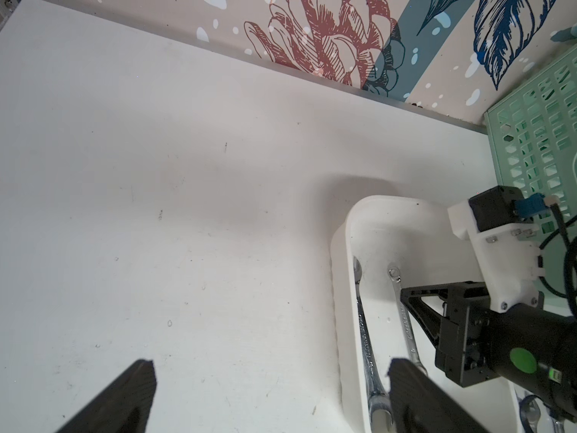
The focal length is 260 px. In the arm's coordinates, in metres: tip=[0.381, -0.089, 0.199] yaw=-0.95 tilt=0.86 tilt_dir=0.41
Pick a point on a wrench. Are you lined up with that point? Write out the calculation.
Wrench: at (380, 404)
Where the gripper would land if it went straight down: (230, 344)
Offset right in the image ≈ 0.165 m
Offset up in the image ≈ -0.059 m
Image right, in the arm's axes = (cos(yaw), sin(yaw)) = (cos(-0.95), sin(-0.95)) = (0.582, -0.813)
Image up, in the arm's axes = (-sin(yaw), cos(yaw)) = (0.813, 0.582)
Move = offset right × image right + offset up × image up = 0.165 × (0.582, -0.813) + (-0.059) × (0.813, 0.582) = (0.048, -0.168) m
Target = tip + move = (0.381, -0.089) + (0.048, -0.168) = (0.429, -0.257) m
Distance to move = √(0.048² + (-0.168)²) = 0.175 m
Lined up (within 0.02 m)? 0.175 ≥ 0.02, so no
